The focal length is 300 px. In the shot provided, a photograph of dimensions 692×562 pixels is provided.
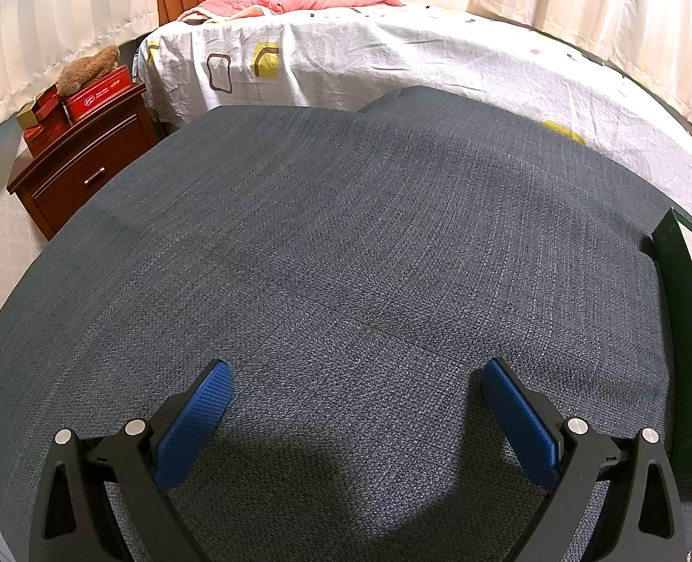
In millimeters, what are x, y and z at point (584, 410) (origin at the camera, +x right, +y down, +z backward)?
(102, 57, -91)

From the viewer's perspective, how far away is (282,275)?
136 mm

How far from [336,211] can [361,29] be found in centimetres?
43.4

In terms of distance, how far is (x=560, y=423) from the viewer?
62 millimetres

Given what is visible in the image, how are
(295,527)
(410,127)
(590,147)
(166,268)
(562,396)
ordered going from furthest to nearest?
(590,147), (410,127), (166,268), (562,396), (295,527)

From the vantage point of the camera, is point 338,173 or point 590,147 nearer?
point 338,173

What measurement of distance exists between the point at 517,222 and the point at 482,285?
57 millimetres

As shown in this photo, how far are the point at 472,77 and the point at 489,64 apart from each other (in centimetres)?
3.6

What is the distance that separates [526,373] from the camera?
10.4 centimetres

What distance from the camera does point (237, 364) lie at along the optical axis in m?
0.11

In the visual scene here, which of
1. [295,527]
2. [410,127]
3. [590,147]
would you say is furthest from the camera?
[590,147]

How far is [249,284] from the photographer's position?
13.4 cm

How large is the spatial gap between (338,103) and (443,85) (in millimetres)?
193

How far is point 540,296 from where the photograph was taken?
12.5 centimetres

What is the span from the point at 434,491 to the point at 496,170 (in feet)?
0.64

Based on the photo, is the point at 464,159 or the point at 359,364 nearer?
the point at 359,364

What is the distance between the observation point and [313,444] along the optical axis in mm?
94

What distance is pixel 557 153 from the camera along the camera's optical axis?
0.786ft

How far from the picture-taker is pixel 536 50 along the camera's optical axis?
0.39m

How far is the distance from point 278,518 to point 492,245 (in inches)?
6.12

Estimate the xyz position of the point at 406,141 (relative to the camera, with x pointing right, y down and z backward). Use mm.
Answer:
(43, -101, -200)

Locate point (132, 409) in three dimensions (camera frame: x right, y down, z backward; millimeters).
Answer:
(-93, 55, -98)

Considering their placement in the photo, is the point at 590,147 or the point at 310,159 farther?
the point at 590,147
